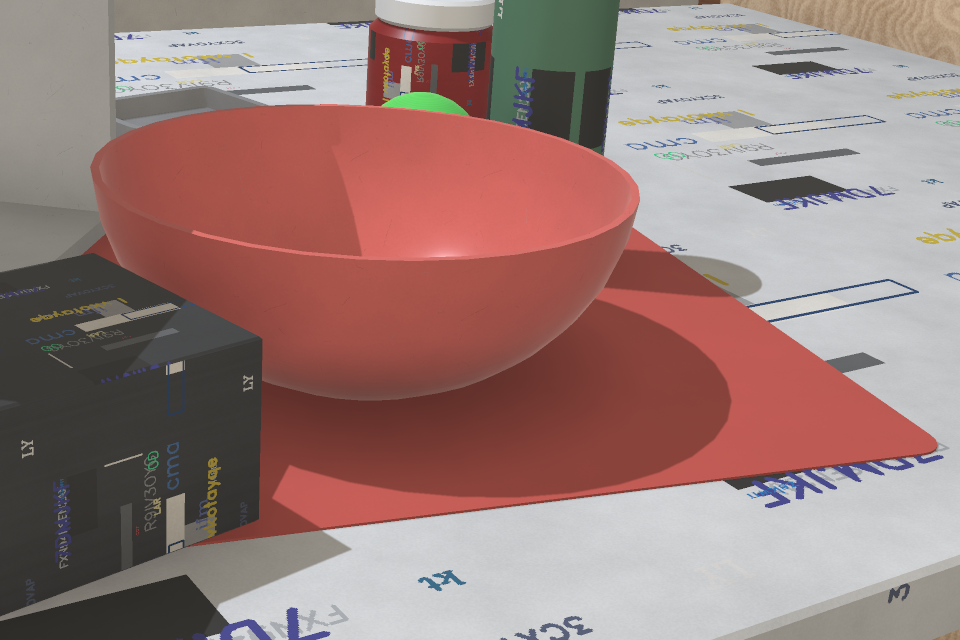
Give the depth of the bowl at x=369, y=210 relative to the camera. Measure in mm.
650
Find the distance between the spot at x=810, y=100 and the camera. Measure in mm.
1062
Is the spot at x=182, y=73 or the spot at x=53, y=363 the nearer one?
spot at x=53, y=363
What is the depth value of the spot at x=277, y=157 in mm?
641
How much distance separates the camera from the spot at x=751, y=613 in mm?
434
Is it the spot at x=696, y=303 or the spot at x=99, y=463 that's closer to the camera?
spot at x=99, y=463
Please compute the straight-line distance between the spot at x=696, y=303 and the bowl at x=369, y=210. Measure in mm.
146
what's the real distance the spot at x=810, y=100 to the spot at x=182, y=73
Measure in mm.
426
